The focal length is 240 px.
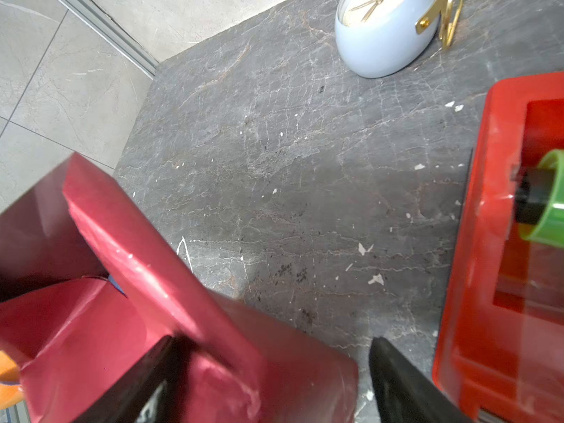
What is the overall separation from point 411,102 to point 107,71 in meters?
0.70

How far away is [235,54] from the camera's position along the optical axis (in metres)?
0.40

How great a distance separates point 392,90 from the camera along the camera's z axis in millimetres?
225

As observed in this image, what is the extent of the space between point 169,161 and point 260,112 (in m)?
0.20

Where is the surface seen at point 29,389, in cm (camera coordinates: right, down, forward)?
(-13.4, 8.9, 12.1)

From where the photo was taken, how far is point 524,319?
101mm

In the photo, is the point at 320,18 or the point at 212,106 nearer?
the point at 320,18

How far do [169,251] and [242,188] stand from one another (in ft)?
0.71

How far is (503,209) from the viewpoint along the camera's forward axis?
10.5cm

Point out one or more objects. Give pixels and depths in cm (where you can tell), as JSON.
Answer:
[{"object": "paper", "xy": [127, 322]}, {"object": "gift box", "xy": [115, 284]}, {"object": "tape dispenser", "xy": [472, 311], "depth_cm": 11.1}]

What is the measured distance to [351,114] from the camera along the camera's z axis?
0.24 meters

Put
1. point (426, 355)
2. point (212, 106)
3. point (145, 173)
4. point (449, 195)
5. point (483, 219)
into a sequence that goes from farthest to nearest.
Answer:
1. point (145, 173)
2. point (212, 106)
3. point (449, 195)
4. point (426, 355)
5. point (483, 219)

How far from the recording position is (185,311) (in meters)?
0.07

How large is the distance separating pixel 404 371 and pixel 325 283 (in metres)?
0.13

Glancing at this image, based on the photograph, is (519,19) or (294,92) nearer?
(519,19)

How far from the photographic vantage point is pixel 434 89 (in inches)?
8.05

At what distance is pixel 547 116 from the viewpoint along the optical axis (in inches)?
4.37

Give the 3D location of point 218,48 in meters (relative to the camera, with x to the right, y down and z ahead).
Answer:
(-0.121, -0.289, 0.444)
